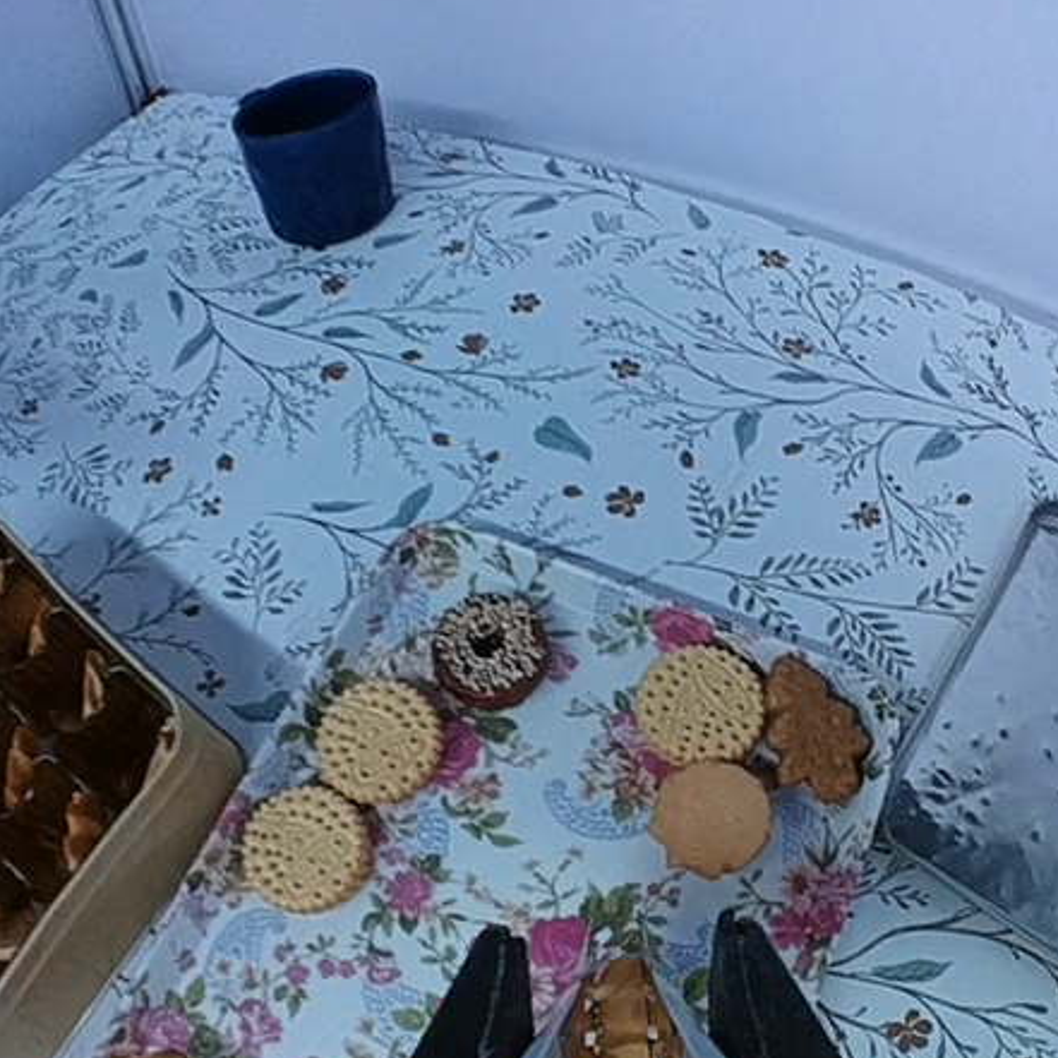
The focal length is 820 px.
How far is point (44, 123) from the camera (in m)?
0.582
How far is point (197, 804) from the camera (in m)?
0.251
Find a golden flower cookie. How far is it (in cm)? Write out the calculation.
Position in the image: (696, 694)
Edge pixels: (634, 705), (761, 705)
Size in pixels = 761 - 634 = 127 px
Actual size: about 4.6 cm
Distance from the camera = focal length * actual size / size in pixels = 820 * 4.6 / 127 = 29.7 cm
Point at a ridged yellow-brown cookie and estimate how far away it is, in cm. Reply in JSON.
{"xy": [308, 860], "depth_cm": 25.5}
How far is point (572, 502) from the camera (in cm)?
35.6
